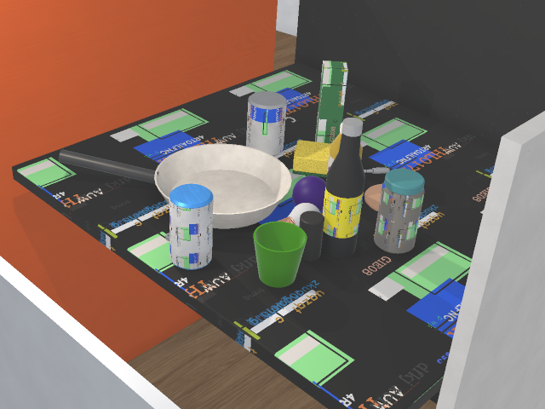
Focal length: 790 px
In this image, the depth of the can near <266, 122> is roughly 1.50m.
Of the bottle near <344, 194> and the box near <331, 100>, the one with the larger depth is the box.
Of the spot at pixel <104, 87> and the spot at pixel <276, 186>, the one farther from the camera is the spot at pixel <104, 87>.
